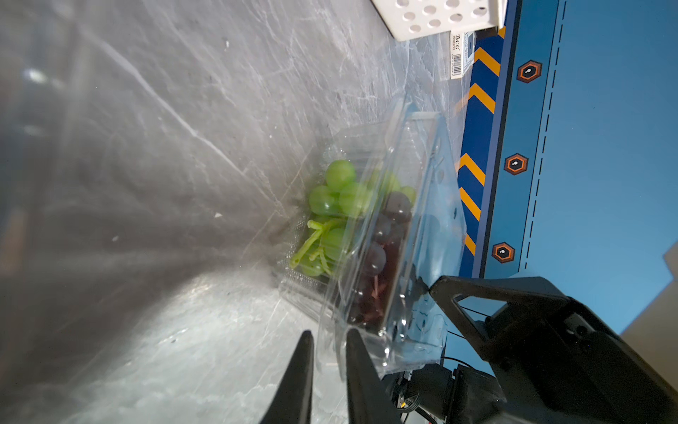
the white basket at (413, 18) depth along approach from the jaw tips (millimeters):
168
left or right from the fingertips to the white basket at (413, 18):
right
